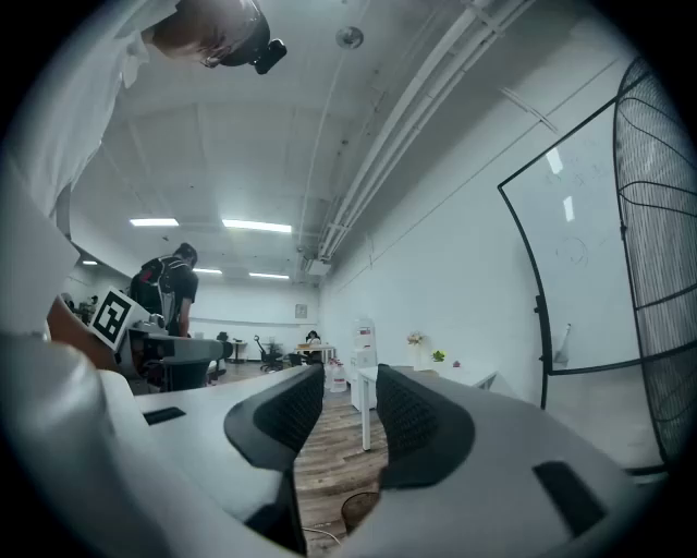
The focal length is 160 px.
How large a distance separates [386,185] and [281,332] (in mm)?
5586

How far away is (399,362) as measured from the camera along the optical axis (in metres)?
1.71

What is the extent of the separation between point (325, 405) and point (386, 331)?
1.44 meters

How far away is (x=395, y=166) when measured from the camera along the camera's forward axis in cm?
205.1

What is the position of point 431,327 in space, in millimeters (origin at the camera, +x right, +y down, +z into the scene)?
(751, 406, 1356)

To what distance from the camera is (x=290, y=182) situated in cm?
262.5

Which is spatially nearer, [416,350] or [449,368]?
[449,368]

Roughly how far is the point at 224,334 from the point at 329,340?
3745 millimetres

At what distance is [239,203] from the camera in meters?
2.83

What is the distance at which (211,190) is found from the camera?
7.793ft

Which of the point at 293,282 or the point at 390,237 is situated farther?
the point at 293,282

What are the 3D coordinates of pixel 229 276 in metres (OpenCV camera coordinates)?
(-4.230, -0.220, 5.080)

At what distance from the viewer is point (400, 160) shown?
1.95 metres

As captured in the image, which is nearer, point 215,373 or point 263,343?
point 215,373

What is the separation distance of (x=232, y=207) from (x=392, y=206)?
3.23 meters

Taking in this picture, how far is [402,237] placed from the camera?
6.153 feet

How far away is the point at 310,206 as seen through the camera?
3229 millimetres

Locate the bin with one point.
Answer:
(361,511)
